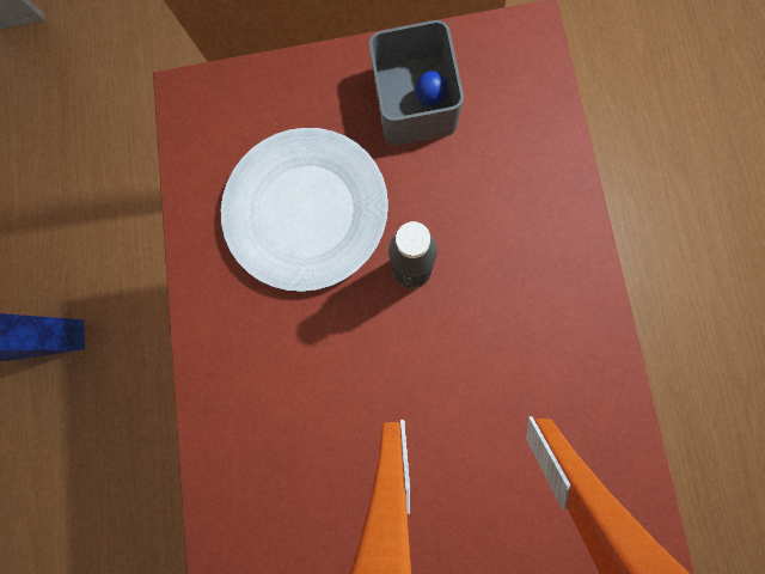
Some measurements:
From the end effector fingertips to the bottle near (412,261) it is 26.3 cm.
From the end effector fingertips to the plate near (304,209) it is 44.0 cm.
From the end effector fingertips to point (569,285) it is 42.0 cm.
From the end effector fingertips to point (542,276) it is 41.0 cm.
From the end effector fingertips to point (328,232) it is 41.8 cm.
